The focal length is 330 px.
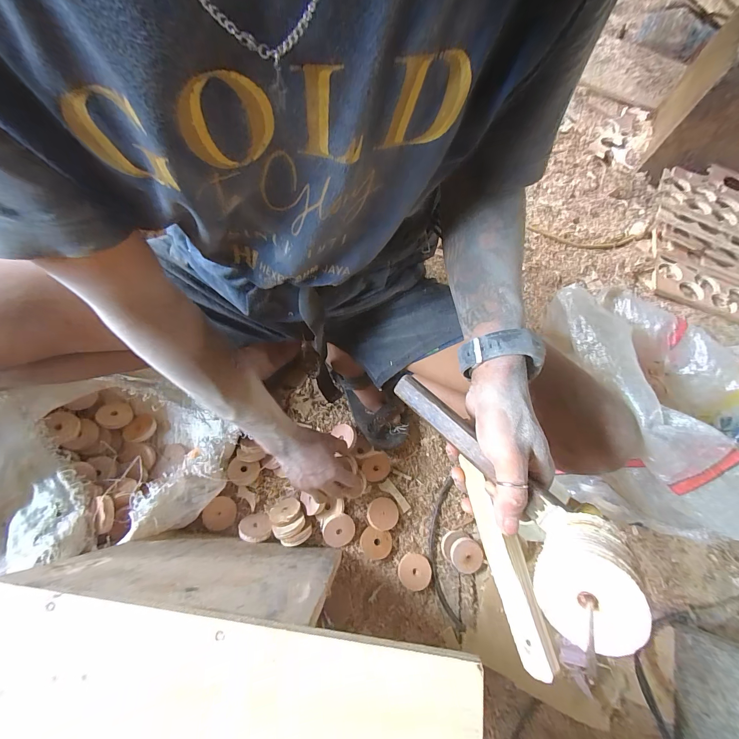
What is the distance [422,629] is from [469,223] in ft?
1.924

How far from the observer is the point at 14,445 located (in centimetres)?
47.3

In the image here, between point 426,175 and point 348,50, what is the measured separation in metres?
0.096

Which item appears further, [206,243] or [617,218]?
[617,218]

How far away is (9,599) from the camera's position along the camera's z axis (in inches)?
10.25

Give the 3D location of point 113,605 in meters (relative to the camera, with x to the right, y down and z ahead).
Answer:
(-0.206, 0.189, 0.262)

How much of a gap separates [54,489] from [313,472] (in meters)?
0.377

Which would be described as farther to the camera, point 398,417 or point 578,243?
point 578,243

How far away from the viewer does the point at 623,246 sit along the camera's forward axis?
86.2 cm

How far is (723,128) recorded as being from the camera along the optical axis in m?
0.851

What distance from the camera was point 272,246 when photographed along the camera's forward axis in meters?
0.288

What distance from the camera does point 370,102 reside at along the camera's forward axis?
0.581 ft

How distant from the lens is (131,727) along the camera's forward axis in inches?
9.24

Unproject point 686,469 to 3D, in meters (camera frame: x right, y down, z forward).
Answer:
(0.350, 0.110, 0.360)

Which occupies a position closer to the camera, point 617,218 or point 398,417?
point 398,417

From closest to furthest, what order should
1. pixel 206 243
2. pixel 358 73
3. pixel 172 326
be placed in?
pixel 358 73, pixel 206 243, pixel 172 326

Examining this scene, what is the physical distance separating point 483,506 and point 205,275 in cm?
39.7

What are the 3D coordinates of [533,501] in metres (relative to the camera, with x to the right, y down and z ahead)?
(0.122, 0.099, 0.244)

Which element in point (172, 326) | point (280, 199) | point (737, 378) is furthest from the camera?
point (737, 378)

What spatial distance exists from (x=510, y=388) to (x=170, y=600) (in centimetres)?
33.6

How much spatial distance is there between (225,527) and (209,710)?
325 mm

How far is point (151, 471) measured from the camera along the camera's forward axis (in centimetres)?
57.4

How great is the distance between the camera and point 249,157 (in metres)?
0.202
